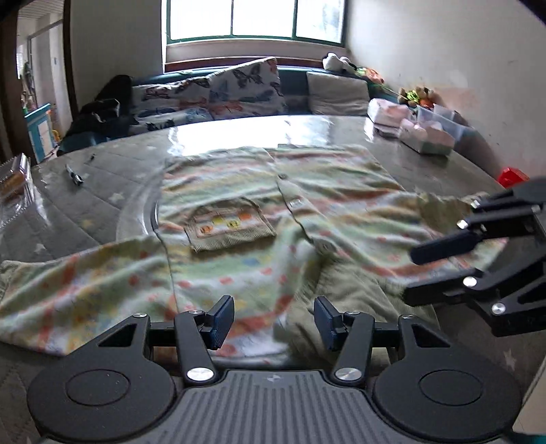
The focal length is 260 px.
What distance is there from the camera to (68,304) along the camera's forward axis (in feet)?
0.523

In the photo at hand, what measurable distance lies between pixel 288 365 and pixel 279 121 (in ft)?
1.770

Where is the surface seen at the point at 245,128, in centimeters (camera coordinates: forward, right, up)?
(49.4, -6.3, 23.1)

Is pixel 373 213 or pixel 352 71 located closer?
pixel 373 213

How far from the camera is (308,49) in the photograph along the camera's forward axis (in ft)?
7.367

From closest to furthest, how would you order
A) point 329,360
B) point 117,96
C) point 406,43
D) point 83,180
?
point 329,360 → point 83,180 → point 117,96 → point 406,43

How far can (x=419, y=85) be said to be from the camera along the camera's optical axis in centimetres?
167.8

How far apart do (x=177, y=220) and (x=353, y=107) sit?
2.052 meters

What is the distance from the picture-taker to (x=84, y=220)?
255mm

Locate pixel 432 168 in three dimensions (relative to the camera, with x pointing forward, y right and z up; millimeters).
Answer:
(423, 313, 141)

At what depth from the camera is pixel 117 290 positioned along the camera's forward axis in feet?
0.595

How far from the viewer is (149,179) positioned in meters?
0.328

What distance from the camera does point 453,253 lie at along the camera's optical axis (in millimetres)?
152

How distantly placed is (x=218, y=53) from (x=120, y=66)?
1.056 metres

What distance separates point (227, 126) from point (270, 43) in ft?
7.954

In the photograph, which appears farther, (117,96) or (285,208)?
(117,96)

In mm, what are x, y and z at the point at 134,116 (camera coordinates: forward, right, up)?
(1431, -992, 865)

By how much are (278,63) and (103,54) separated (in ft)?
5.227

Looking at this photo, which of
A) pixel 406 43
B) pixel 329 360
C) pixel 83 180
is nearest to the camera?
pixel 329 360

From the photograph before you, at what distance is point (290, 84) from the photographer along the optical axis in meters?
1.812

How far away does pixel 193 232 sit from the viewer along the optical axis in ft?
0.803

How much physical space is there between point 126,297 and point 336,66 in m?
2.445

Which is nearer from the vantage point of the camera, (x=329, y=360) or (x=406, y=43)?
(x=329, y=360)
